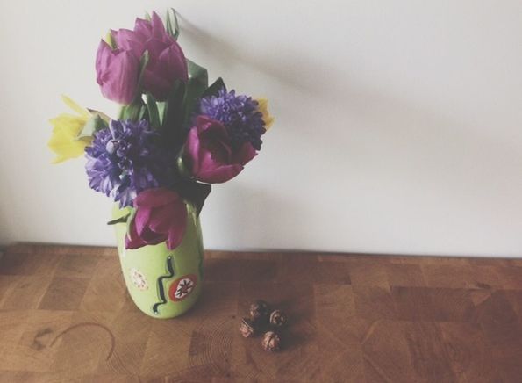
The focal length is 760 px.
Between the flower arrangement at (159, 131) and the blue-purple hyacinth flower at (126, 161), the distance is seven centimetres.
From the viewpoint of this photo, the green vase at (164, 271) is seventy-seven centimetres away.
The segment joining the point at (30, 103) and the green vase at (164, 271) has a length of twenty-three centimetres.
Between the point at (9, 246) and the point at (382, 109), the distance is forty-seven centimetres.
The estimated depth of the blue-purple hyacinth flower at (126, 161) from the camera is sixty-three centimetres.
